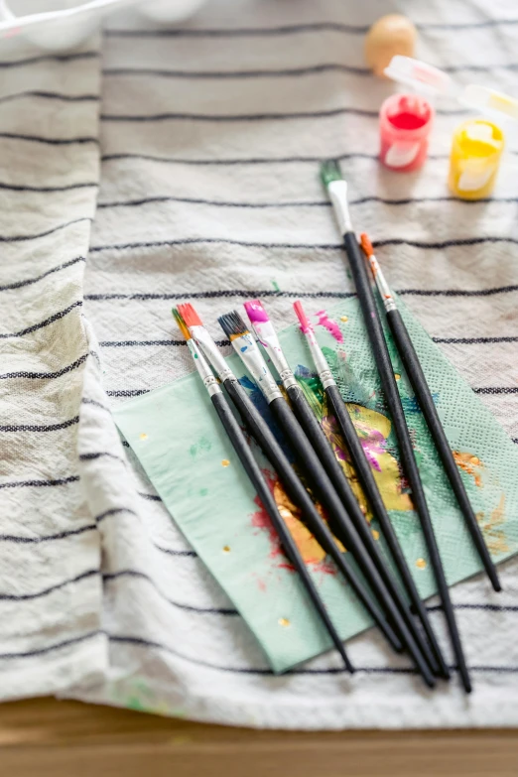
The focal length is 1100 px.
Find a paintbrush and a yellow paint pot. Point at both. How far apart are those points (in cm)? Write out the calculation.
Paintbrush: at (393, 395), depth ≈ 39.1 cm
Yellow paint pot: at (474, 159), depth ≈ 43.3 cm
Offset in the image plane ≈ 9.9 cm
Depth offset = 43.3 - 39.1 = 4.2 cm
Distance = √(offset in the image plane² + depth offset²) = √(9.9² + 4.2²) = 10.8 cm
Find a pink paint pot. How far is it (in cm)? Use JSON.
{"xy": [405, 131], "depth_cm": 43.9}
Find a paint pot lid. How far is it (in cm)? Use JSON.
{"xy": [419, 75], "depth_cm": 45.2}
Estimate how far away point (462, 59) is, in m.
0.481
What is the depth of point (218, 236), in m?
0.433
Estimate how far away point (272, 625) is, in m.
0.360
